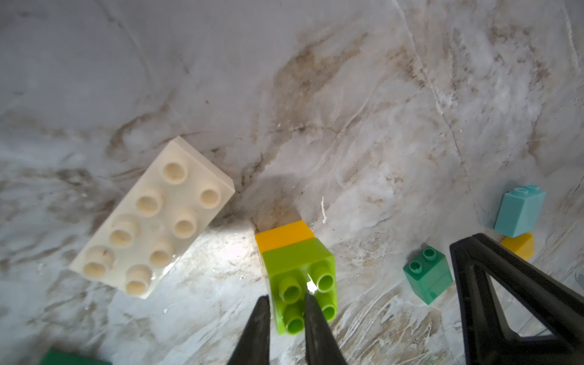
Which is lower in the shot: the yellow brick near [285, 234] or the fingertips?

In the shot, the fingertips appear lower than the yellow brick near [285, 234].

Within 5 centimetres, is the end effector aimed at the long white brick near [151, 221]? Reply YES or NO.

NO

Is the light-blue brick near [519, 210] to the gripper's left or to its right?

Right, judging by the image.

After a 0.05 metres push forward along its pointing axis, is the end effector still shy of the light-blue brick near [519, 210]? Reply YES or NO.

YES

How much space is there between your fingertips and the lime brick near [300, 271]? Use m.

Close to 0.018 metres.

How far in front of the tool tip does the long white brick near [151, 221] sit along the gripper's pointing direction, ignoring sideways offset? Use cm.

Estimated 0.7 centimetres.

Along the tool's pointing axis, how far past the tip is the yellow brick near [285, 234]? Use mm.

Approximately 29 millimetres.

